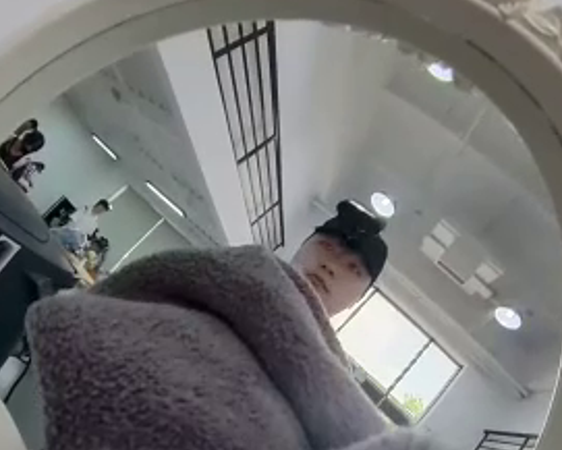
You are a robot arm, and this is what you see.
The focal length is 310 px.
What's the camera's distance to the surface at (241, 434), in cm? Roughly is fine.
approximately 7 centimeters

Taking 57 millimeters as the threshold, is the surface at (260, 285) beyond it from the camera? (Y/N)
Y

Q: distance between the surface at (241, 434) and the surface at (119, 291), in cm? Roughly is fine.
approximately 7 centimeters

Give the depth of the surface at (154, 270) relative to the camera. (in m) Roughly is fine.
approximately 0.11 meters

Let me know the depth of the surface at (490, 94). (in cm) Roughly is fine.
approximately 23 centimeters

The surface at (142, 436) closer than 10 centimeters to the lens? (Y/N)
Y

